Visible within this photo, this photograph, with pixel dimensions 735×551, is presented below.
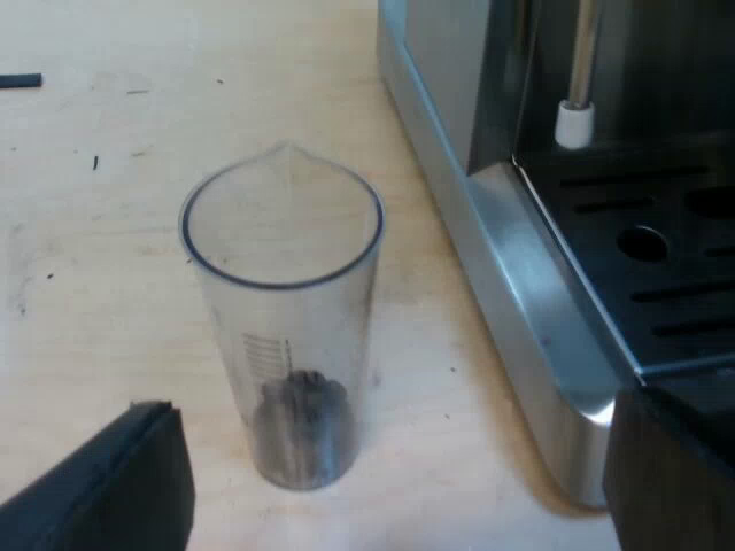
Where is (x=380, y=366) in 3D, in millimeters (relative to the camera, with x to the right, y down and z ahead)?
(2, 30, 287)

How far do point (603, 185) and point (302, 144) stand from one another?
174 millimetres

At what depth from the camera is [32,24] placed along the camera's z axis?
0.47m

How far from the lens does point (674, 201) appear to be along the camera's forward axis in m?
0.28

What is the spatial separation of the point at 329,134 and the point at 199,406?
0.617 ft

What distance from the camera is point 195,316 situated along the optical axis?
0.30 meters

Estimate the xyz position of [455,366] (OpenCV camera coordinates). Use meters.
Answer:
(0.032, 0.031, 0.287)

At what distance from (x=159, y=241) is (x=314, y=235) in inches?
5.96

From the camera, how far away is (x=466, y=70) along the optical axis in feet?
0.91

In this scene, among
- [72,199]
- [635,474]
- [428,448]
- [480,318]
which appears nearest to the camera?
[635,474]

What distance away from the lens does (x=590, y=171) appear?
0.948 ft

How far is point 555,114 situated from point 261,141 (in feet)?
0.58

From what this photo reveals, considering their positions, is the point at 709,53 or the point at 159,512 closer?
the point at 159,512

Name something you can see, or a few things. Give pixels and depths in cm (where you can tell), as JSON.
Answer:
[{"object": "clear plastic measuring glass", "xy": [281, 321]}, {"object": "pale wooden worktop", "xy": [92, 287], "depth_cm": 31.1}, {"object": "thin metal steam wand", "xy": [574, 115], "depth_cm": 25.2}, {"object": "espresso machine", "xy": [517, 253], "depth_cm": 26.1}]

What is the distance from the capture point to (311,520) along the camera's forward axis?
0.790 ft

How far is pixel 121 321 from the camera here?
298 mm

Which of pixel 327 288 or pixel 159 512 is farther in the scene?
pixel 327 288

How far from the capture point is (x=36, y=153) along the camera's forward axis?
376 millimetres
